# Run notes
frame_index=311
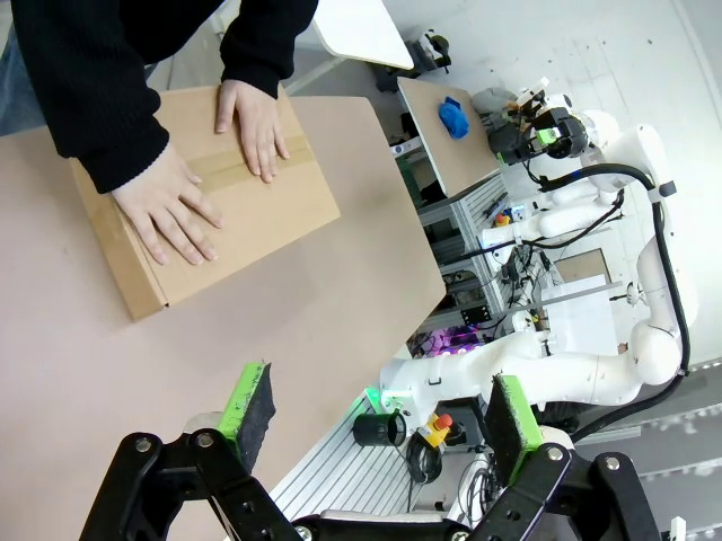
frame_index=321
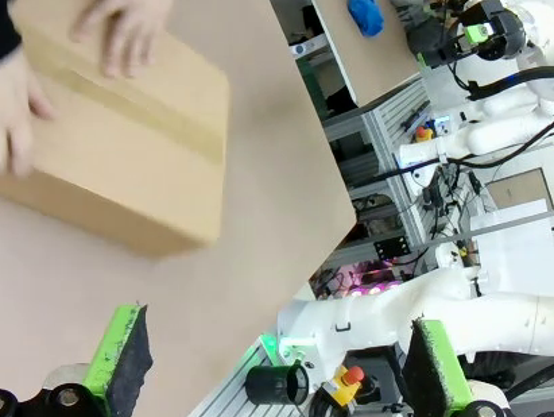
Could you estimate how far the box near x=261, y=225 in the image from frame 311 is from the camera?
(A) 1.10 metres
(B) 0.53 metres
B
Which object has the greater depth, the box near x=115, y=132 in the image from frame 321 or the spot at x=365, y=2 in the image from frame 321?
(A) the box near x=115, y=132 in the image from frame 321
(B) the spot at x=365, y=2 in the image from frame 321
B
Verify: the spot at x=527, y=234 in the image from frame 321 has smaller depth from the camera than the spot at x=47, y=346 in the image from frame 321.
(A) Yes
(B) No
B
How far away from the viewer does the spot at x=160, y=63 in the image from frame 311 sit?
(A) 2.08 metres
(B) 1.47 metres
B
